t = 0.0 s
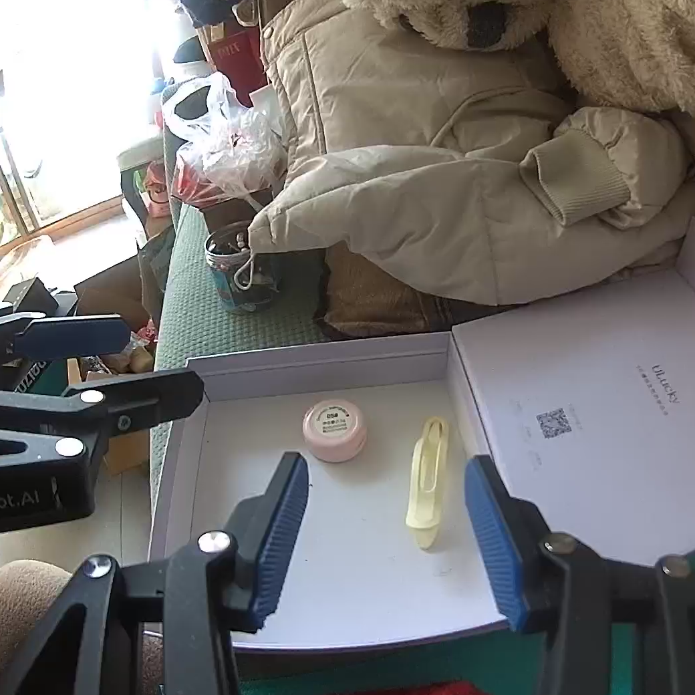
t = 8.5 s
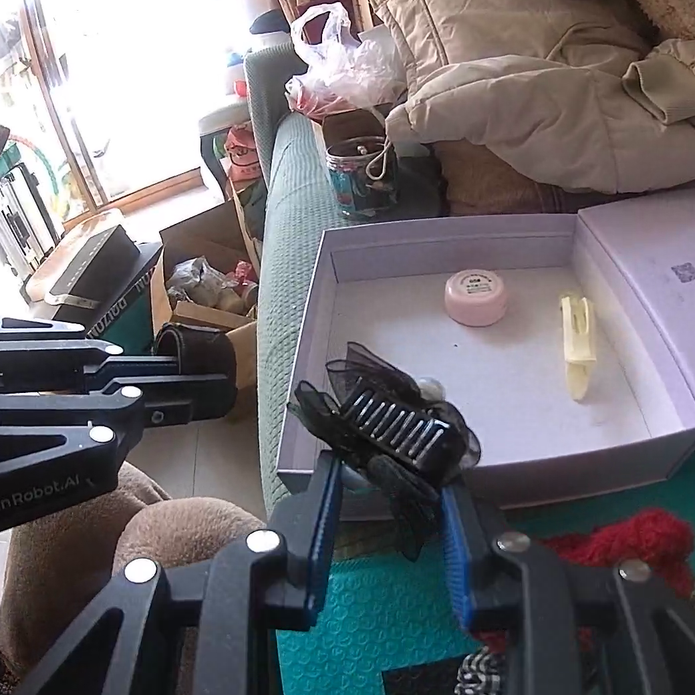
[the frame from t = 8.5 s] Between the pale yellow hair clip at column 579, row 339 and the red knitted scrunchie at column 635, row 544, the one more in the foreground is the red knitted scrunchie.
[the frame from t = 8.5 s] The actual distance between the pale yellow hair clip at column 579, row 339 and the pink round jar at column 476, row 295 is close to 3.4 inches.
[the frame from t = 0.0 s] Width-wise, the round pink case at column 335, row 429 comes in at 1.9 inches.
